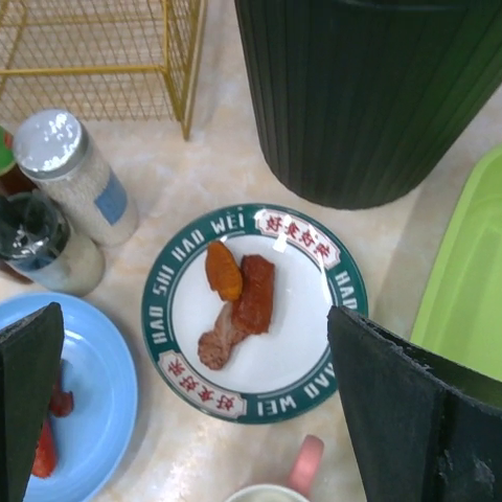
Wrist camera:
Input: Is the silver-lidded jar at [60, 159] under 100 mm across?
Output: Yes
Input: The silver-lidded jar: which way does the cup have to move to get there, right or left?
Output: Left
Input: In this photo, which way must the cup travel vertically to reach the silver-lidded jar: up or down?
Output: Up
